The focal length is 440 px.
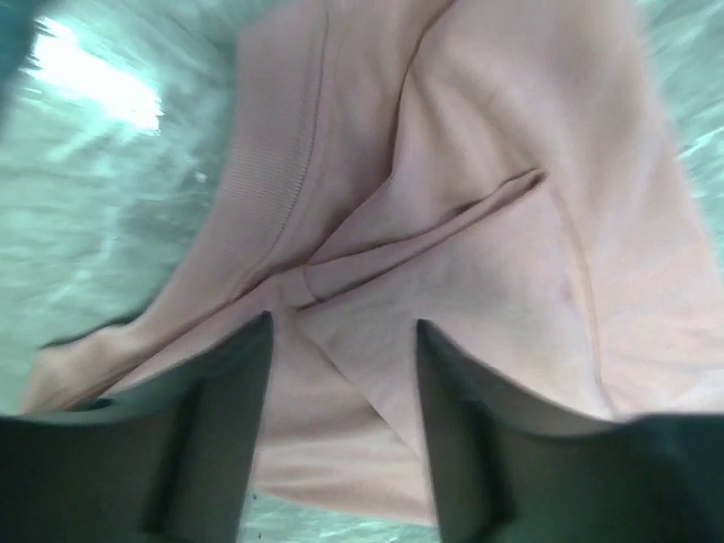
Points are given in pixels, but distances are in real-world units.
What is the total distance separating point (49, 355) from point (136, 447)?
0.13m

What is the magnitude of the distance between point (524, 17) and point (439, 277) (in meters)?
0.09

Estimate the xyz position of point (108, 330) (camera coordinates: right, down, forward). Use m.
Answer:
(-0.091, 0.020, 0.158)

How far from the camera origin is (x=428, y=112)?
5.44 inches

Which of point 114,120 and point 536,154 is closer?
point 114,120

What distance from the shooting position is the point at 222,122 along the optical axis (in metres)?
0.13

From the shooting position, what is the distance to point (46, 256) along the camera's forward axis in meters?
0.14

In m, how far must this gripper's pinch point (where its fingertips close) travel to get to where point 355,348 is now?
0.04

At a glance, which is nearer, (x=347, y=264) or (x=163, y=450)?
(x=163, y=450)

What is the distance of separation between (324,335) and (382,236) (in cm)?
4.9

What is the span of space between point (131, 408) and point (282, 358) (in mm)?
113

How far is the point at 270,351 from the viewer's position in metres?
0.15

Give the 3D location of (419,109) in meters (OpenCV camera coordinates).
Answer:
(0.018, -0.051, 0.137)

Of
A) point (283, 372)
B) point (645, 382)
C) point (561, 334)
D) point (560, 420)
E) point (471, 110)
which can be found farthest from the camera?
point (645, 382)

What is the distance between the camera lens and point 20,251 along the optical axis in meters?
0.14

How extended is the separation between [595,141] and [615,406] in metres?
0.17

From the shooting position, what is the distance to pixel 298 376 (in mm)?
191

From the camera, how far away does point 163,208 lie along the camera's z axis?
13.7 centimetres

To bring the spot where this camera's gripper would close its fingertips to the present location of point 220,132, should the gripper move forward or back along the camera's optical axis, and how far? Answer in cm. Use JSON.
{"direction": "back", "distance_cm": 2.1}

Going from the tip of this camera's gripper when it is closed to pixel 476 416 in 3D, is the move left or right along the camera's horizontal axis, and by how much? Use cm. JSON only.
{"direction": "right", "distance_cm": 2.5}

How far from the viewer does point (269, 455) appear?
8.38 inches

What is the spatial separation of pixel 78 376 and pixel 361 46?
0.15m

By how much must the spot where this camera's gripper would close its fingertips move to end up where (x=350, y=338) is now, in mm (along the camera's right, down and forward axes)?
(2, 9, 35)

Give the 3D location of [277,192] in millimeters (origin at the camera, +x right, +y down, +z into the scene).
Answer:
(-27, -26, 143)

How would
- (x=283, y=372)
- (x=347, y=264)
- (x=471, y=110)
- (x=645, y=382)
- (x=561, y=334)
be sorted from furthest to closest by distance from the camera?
(x=645, y=382) > (x=561, y=334) > (x=283, y=372) > (x=347, y=264) > (x=471, y=110)

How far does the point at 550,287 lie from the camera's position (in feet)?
0.63

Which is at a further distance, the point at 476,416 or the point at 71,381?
the point at 71,381
